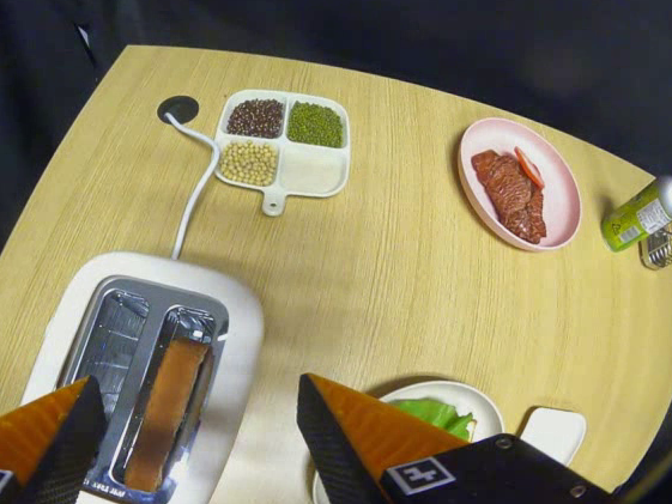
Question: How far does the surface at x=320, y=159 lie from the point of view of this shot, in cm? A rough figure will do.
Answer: Depth: 44 centimeters.

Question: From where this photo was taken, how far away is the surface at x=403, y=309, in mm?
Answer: Somewhere near 403 millimeters.

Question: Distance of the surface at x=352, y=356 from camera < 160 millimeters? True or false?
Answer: False

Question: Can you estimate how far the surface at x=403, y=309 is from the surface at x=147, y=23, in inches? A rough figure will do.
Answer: roughly 31 inches

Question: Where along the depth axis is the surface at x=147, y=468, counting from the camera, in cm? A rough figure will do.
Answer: Estimated at 16 centimeters.

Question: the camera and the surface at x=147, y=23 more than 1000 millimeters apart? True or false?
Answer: False

